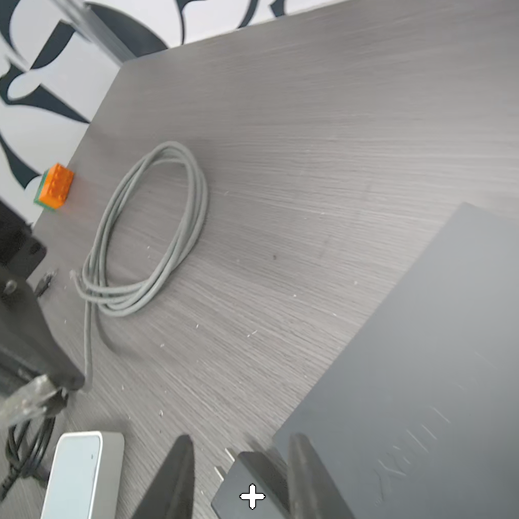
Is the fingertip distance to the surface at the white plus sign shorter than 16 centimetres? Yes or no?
Yes.
